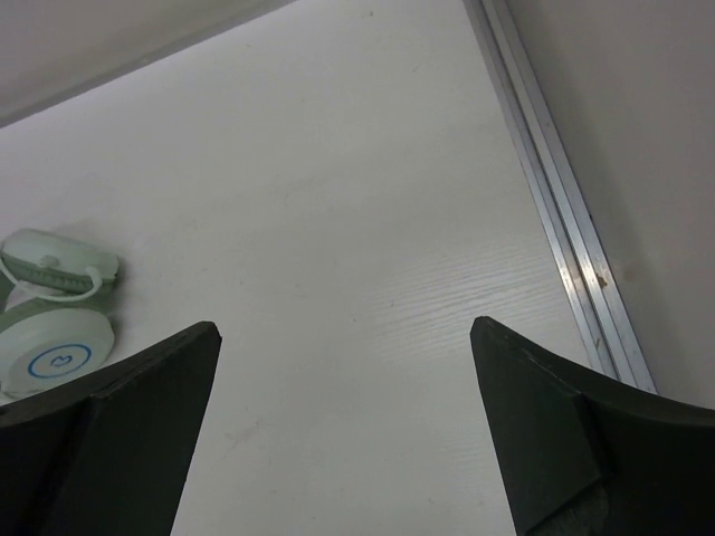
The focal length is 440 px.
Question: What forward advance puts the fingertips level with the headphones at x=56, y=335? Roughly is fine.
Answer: 13 centimeters.

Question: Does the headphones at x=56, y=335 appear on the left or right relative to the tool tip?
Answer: Left.

